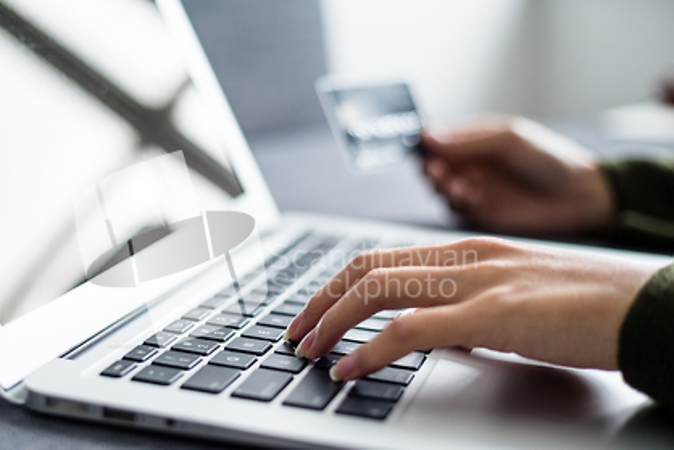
Query: Judging from the image, how far is the credit card located at (373, 123) from the keyboard key located at (263, 384) (inches)?
Result: 13.0 in.
Query: Along the viewing direction, how far away is the laptop keyboard located at (260, 347) (inches)?
Result: 10.8 in.
Query: What depth does the camera see the spot at pixel (79, 250) at (inches)?
Result: 11.9 in.
Query: How far from the laptop keyboard located at (260, 347) is the spot at pixel (386, 437) (inches)?
Result: 2.6 in.
Query: The spot at pixel (550, 362) to the spot at pixel (79, 250), how far (inches)?
Result: 6.6 in.
